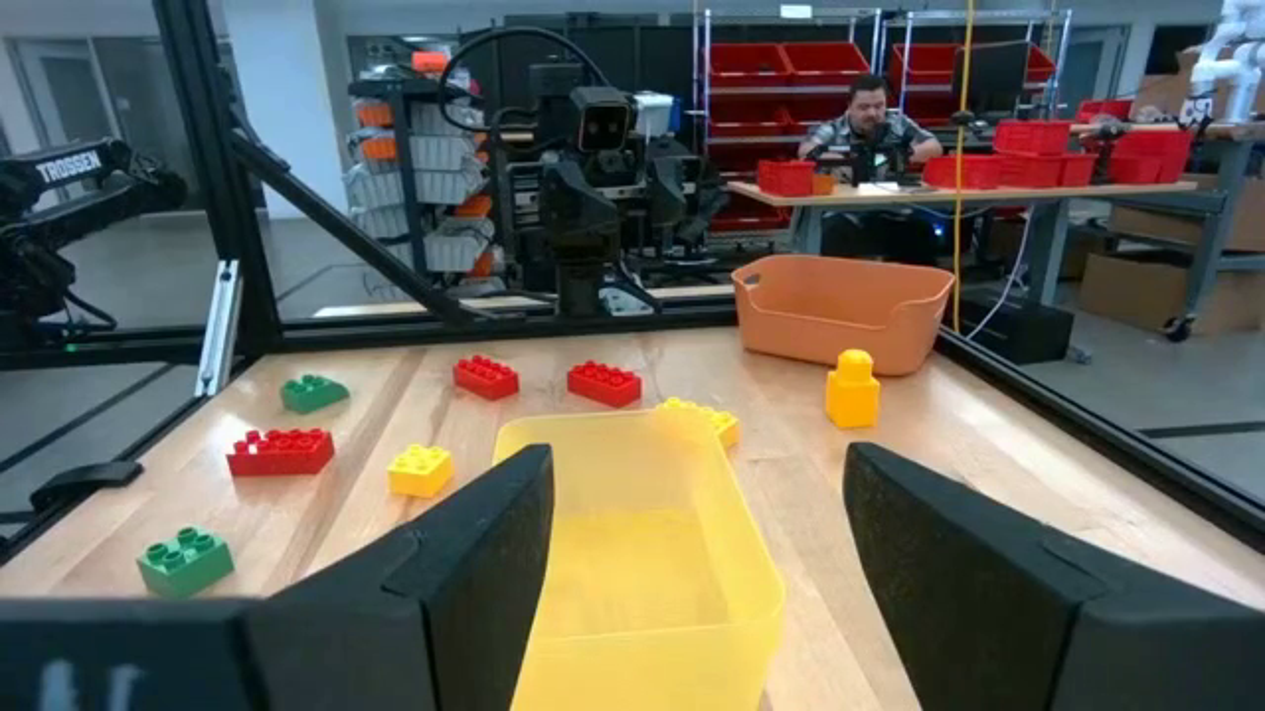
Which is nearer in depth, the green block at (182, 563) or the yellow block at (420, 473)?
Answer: The green block is closer.
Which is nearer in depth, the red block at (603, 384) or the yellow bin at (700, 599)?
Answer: The yellow bin is closer.
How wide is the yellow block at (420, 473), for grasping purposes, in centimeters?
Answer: I'd put it at 3.9cm.
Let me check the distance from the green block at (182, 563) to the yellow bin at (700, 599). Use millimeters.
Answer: Somewhere around 276mm.
